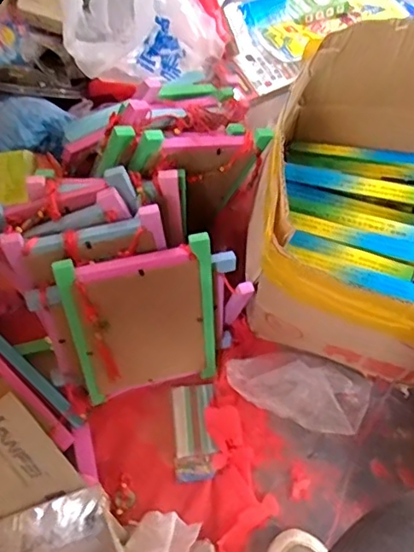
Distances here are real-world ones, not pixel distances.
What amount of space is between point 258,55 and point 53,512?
29.50 inches

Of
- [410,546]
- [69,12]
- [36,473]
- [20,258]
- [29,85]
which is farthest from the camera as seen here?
[29,85]

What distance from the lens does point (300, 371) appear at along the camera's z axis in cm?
69.3

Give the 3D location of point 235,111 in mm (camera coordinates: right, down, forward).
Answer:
(32, -185, 634)

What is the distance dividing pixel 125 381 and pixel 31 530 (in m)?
0.182

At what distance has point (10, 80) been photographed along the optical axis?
2.616ft

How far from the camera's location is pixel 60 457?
63.9 cm

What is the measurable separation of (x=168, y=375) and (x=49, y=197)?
257 mm

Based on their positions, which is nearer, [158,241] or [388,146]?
[158,241]

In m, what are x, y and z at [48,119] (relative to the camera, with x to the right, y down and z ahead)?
(-0.204, -0.202, 0.727)

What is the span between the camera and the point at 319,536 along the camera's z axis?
637 mm

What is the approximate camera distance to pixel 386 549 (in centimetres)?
23.9

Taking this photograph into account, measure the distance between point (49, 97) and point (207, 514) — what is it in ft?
1.940

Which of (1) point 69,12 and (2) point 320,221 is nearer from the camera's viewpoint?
(2) point 320,221

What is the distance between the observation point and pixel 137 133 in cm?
56.7

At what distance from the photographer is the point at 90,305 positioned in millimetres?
573

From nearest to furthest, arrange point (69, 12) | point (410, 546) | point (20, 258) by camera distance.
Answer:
point (410, 546) → point (20, 258) → point (69, 12)

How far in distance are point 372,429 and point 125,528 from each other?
0.308m

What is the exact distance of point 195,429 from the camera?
678 mm

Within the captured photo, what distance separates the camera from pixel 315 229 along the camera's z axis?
635 mm

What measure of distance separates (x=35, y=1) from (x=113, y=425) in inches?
26.20

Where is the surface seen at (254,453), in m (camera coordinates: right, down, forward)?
(0.057, 0.210, 0.673)

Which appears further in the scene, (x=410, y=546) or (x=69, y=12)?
(x=69, y=12)
